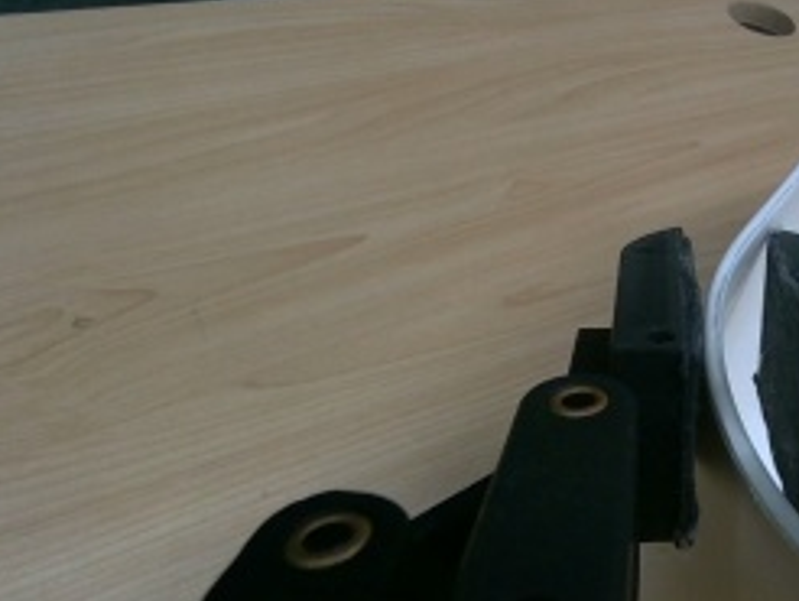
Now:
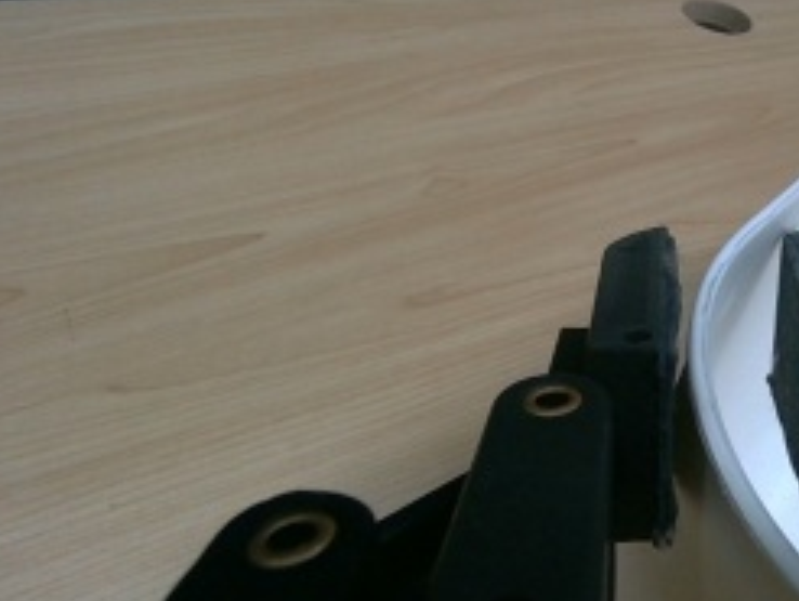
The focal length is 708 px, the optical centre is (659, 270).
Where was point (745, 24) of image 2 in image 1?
[789, 26]
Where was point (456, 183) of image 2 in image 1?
[537, 185]
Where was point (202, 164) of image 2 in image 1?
[299, 168]
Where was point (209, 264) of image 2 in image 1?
[319, 266]
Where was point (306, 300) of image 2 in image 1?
[413, 300]
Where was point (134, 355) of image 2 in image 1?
[263, 353]
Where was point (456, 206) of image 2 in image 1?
[539, 208]
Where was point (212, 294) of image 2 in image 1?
[326, 294]
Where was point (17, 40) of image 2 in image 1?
[113, 49]
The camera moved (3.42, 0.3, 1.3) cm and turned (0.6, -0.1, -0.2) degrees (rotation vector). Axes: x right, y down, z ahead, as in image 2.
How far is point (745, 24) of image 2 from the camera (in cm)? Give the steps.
Same point in image 1: (789, 26)
Lens distortion: small
Corrected for the turn = (789, 26) rotated by (-0.6, 0.1, 0.2) degrees = (791, 35)
Disparity in x = 791 - 745 = 46 px
Pixels from centre = 791 - 659 = 132 px
Depth = (focal length * move right - pixels from centre * move ahead) / disparity = (708 * 3.42 - 132 * 1.3) / 46 = (2421.36 - 171.6) / 46 = 2249.76 / 46 = 48.9 cm
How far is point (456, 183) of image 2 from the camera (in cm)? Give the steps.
Same point in image 1: (537, 185)
Lens distortion: small
Corrected for the turn = (537, 185) rotated by (-0.6, 0.1, 0.2) degrees = (539, 192)
Disparity in x = 539 - 456 = 83 px
Pixels from centre = 539 - 659 = -120 px
Depth = (focal length * move right - pixels from centre * move ahead) / disparity = (708 * 3.42 - (-120) * 1.3) / 83 = (2421.36 - (-156)) / 83 = 2577.36 / 83 = 31.1 cm
